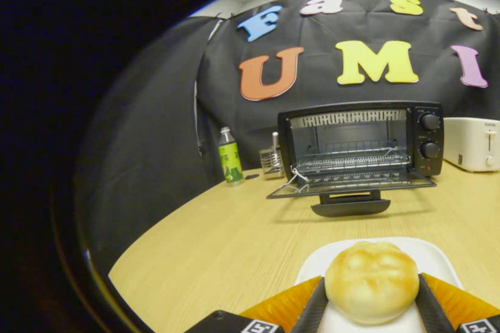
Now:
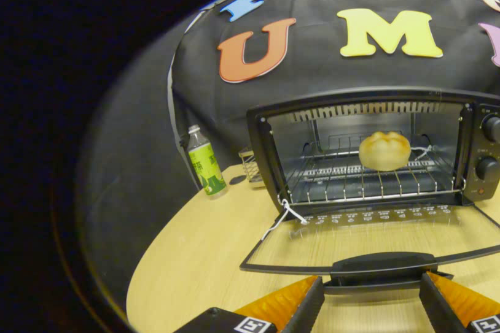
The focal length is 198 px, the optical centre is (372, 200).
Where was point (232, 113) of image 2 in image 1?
[249, 126]
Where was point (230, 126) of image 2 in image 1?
[246, 136]
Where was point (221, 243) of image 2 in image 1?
[241, 204]
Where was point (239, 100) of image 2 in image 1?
[257, 115]
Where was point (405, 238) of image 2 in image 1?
hidden
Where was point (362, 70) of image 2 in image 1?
[354, 95]
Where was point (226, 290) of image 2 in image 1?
[241, 222]
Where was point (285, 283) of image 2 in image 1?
[287, 214]
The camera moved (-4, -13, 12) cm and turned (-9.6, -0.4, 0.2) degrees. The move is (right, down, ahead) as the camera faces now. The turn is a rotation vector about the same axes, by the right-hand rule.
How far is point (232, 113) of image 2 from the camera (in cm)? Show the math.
In image 1: (249, 126)
Lens distortion: too large to triangulate
Depth ~ 48.9 cm
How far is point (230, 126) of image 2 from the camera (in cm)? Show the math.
In image 1: (246, 136)
Lens distortion: too large to triangulate
Depth ~ 51.2 cm
